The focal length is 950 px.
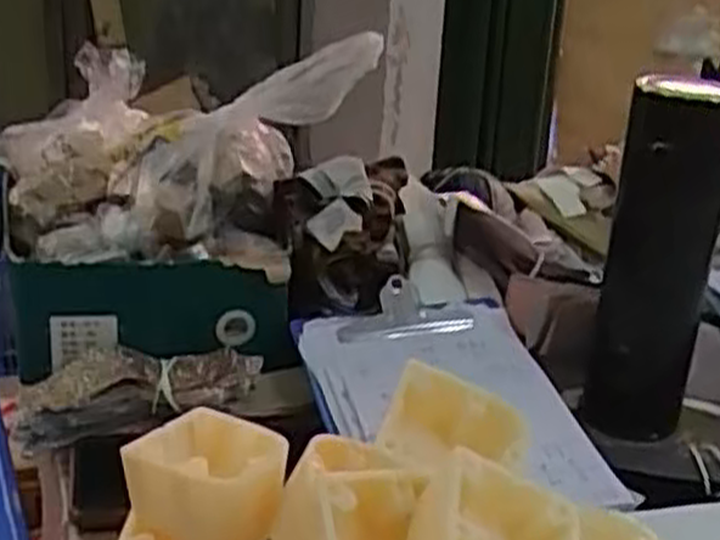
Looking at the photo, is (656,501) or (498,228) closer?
(656,501)

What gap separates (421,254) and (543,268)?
9.4 centimetres

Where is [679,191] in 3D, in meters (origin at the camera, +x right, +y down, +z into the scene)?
(0.201, -0.049, 0.594)

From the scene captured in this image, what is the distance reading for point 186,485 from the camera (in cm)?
37.8

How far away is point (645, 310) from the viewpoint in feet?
1.996

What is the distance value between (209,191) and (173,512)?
31.6cm

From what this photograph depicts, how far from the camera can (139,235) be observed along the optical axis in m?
0.634

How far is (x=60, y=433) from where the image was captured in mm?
564

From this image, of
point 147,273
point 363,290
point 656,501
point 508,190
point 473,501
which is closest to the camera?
point 473,501

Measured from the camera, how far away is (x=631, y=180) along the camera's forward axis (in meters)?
0.597

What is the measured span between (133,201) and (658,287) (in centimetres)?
35.3

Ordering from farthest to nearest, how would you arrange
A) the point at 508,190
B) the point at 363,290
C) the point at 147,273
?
the point at 508,190 > the point at 363,290 > the point at 147,273

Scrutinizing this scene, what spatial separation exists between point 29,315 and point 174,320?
0.333ft

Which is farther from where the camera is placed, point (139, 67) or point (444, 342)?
point (139, 67)

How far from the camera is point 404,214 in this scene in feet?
2.389

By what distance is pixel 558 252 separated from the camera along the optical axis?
2.451 feet

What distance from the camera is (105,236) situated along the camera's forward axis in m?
0.645

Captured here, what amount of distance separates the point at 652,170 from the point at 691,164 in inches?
0.95

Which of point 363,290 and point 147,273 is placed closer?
point 147,273

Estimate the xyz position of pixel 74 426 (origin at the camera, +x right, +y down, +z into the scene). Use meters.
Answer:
(-0.170, 0.093, 0.569)

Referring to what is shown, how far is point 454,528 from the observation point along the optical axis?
11.77 inches

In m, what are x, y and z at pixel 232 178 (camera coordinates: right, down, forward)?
(-0.093, -0.067, 0.700)

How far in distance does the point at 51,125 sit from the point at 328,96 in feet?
0.721
